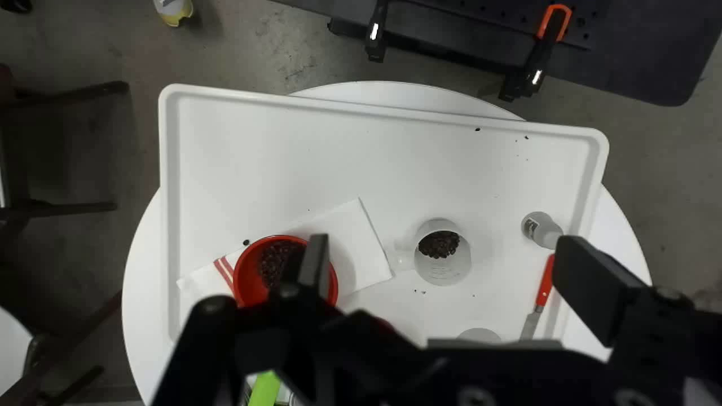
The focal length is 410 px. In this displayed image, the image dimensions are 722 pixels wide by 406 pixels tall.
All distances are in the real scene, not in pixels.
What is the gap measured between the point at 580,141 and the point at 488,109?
14.0 centimetres

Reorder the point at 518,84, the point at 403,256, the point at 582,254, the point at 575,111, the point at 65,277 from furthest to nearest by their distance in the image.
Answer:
the point at 65,277
the point at 575,111
the point at 403,256
the point at 518,84
the point at 582,254

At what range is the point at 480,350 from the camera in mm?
97

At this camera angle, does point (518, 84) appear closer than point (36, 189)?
Yes

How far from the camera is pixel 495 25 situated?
523 millimetres

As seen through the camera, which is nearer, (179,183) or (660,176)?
(179,183)

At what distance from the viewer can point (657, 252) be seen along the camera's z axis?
1429mm

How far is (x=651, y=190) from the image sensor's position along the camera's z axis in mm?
1379

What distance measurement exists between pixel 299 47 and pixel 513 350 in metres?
1.37

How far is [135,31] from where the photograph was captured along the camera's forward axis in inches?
53.44

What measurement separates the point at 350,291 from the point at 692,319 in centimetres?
60.1

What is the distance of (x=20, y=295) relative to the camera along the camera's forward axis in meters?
1.65

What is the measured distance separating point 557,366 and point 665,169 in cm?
159.4

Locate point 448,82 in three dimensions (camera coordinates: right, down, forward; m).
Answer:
(0.274, -0.381, 1.299)

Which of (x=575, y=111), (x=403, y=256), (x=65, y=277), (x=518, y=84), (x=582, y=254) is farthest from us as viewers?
(x=65, y=277)

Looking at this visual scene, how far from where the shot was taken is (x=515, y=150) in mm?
608

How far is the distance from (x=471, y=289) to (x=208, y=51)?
3.804ft

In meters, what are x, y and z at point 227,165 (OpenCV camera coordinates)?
(-0.214, -0.060, 0.663)

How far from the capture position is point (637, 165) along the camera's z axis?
4.469 ft

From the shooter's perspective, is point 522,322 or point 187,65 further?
point 187,65

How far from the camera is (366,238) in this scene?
0.67m

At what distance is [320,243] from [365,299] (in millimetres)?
565

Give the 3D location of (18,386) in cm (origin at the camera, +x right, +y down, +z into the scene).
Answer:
(-86.8, 46.6, 105.1)
